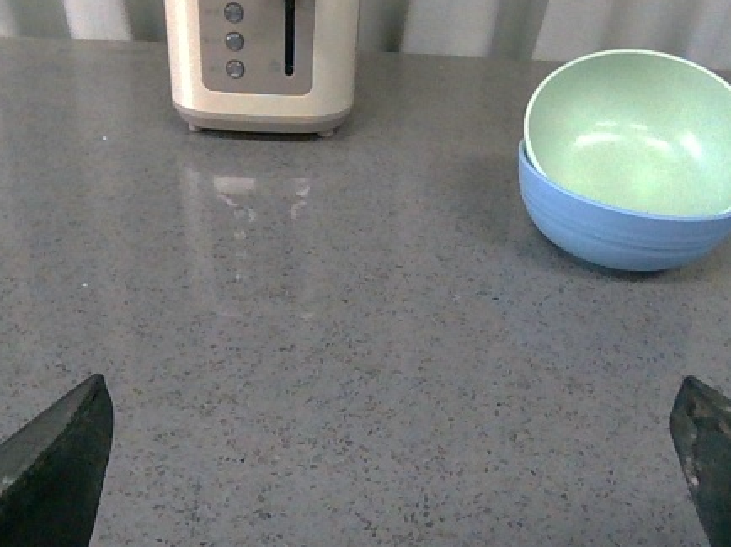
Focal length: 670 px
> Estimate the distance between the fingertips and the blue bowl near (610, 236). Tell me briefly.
30.3 centimetres from the fingertips.
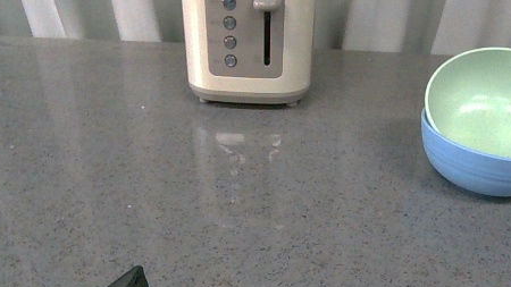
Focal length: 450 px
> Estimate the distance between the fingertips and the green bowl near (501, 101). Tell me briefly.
40.0 centimetres from the fingertips.
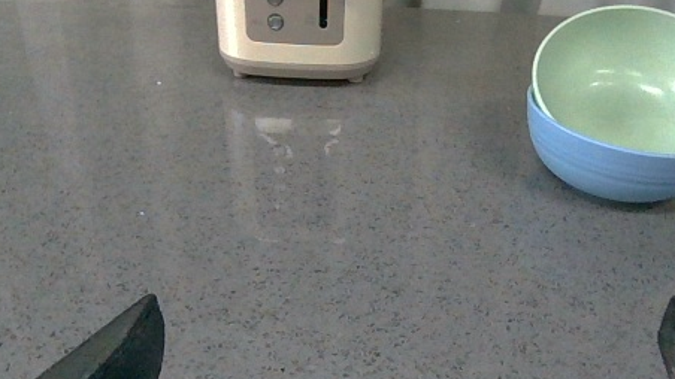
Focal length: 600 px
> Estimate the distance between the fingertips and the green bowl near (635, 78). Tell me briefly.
40.2 centimetres from the fingertips.
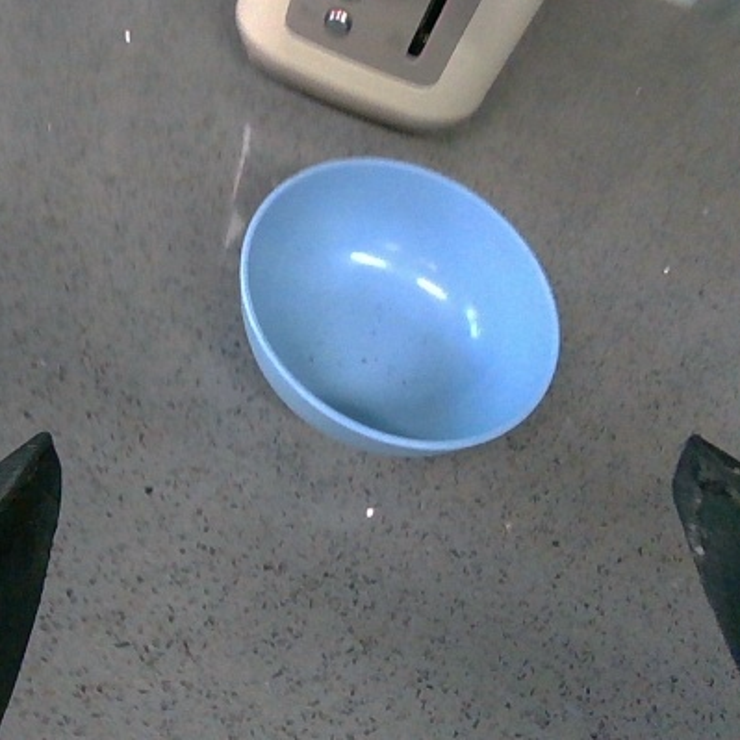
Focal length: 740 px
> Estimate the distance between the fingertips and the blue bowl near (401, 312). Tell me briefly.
25.5 centimetres from the fingertips.
